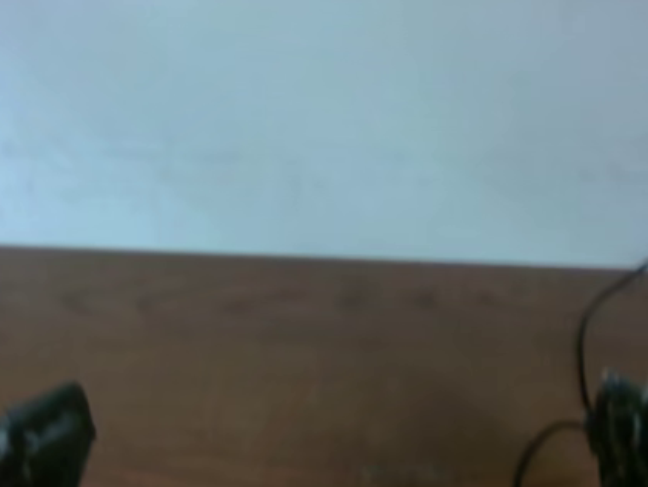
How much distance separates the camera from pixel column 10, row 458? (Unit: centimeters)
Answer: 7.5 centimeters
What is the Euclidean distance between pixel column 585, row 222 and pixel column 508, row 373? (Unit: centimeters)
Answer: 24.6 centimeters
Pixel column 36, row 176 — depth? (Unit: centimeters)
Answer: 63.4 centimeters
How far is pixel column 63, row 262 from me, looking through this camera? (Unit: centimeters)
Answer: 66.1 centimeters
How far from the camera would you say pixel column 585, row 222 is? (Unit: centimeters)
Answer: 62.2 centimeters
How far does the camera sit from pixel column 482, row 8? (Unit: centimeters)
Answer: 50.5 centimeters
How much distance separates the camera from pixel column 508, row 373? (Unit: centimeters)
Answer: 49.8 centimeters
How far from the camera would you say pixel column 507, row 421 is? (Unit: centimeters)
Answer: 44.8 centimeters
